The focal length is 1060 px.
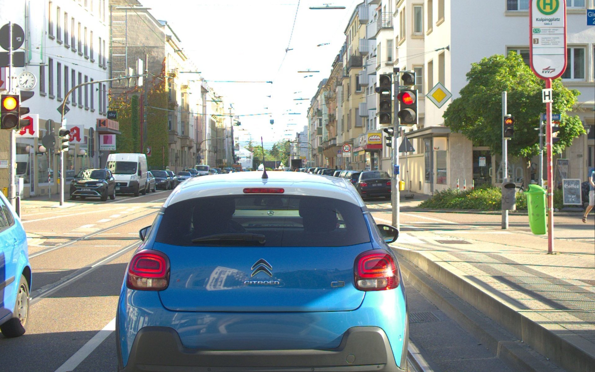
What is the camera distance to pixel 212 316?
18.9ft

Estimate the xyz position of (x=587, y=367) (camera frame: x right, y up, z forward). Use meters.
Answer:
(1.87, -1.18, 6.83)

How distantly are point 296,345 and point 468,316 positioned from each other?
15.7ft

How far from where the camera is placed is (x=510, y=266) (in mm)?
13100

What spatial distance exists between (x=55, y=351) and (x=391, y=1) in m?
73.1

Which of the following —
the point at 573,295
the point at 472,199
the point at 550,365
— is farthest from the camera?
the point at 472,199

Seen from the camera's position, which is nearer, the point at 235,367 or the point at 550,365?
the point at 235,367

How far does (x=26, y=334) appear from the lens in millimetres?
9747

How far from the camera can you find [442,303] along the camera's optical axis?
38.4 ft

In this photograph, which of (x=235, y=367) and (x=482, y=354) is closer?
(x=235, y=367)

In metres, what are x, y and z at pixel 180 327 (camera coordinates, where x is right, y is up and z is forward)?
(-0.62, -0.78, 5.74)

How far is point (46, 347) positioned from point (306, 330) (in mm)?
3964

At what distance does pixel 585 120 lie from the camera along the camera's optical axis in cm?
3977

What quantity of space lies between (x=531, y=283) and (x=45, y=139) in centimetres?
4473

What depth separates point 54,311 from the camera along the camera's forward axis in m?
11.3

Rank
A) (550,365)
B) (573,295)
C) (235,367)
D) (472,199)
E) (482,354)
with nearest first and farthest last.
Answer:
(235,367) → (550,365) → (482,354) → (573,295) → (472,199)

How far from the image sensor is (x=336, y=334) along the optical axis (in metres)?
5.71

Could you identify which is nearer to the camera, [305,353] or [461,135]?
[305,353]

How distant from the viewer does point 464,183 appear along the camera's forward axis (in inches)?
1906

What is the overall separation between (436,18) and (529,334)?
159 feet

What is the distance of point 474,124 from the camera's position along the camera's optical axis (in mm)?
41380

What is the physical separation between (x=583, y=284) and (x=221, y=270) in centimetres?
667

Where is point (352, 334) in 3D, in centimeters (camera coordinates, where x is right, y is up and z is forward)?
(31, -82, 574)
